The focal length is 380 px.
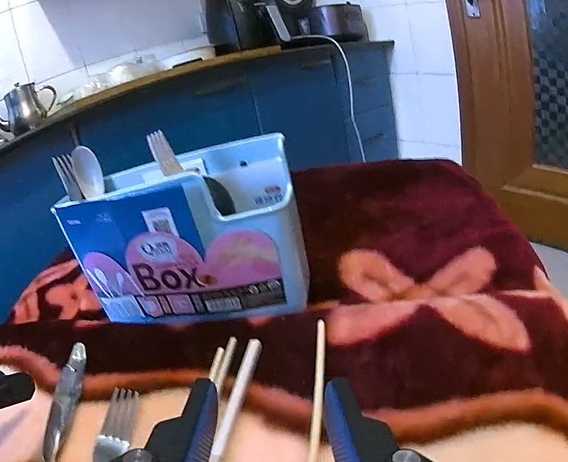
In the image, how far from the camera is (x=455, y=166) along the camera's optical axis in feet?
1.60

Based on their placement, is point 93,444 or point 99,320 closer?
point 93,444

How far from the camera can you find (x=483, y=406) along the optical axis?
0.17 metres

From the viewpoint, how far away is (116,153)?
71.2 centimetres

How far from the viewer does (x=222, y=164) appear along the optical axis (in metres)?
0.29

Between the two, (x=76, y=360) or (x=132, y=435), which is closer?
(x=132, y=435)

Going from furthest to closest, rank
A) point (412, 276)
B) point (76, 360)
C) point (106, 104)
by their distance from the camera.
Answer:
point (106, 104) > point (412, 276) > point (76, 360)

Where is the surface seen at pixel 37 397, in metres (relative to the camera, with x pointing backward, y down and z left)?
(-0.230, 0.124, 0.196)

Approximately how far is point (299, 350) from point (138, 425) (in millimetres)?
115

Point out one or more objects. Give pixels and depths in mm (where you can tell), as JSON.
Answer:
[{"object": "wooden door", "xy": [562, 49]}, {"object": "kettle", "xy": [28, 106], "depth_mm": 855}, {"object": "knife", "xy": [64, 401], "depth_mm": 217}]

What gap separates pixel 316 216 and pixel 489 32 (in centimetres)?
117.8

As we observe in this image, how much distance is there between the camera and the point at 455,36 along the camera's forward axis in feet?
3.80

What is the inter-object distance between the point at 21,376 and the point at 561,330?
35.6 centimetres

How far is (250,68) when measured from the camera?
3.043 ft

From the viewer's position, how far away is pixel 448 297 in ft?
0.83

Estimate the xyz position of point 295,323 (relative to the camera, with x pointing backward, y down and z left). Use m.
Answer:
(-0.260, 0.065, -0.008)

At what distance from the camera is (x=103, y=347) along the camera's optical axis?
0.27m

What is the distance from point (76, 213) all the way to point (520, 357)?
1.045 feet
